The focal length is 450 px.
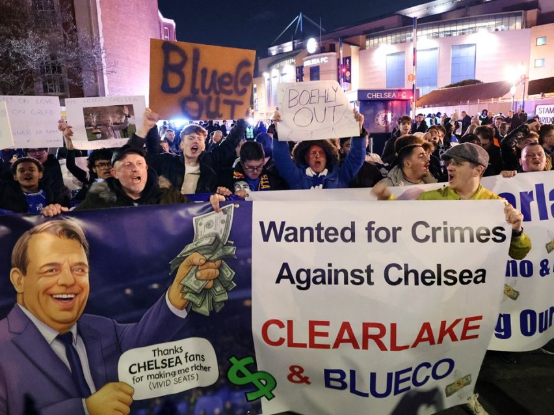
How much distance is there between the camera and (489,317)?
8.95ft

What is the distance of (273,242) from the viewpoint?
9.20 ft

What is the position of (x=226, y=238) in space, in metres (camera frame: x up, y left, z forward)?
(-0.20, 0.32, 2.82)

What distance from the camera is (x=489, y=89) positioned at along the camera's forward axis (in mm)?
36562

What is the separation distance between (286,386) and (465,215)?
1.55 meters

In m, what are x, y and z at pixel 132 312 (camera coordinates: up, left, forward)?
(-0.63, 0.87, 2.71)

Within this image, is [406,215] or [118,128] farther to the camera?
[118,128]

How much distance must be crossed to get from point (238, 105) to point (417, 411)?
3226mm

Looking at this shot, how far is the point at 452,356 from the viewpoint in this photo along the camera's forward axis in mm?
2741

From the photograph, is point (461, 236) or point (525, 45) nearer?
point (461, 236)

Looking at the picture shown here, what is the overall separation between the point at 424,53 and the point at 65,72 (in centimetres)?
4100

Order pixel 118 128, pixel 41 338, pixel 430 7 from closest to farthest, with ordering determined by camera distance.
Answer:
pixel 41 338, pixel 118 128, pixel 430 7

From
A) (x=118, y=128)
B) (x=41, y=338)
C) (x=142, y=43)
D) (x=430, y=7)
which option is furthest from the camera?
(x=430, y=7)

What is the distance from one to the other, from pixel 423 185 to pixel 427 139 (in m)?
3.71

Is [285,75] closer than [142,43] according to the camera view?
No

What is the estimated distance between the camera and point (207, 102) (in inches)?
177

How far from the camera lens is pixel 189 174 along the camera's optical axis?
4.56 metres

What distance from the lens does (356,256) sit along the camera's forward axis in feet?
8.98

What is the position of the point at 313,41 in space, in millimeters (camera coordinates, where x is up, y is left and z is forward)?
(21740, -4732, 58006)

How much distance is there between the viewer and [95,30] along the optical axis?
31661 mm

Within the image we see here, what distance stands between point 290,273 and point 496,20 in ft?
191

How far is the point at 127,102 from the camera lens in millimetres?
4387

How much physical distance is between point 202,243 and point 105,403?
1.08 meters
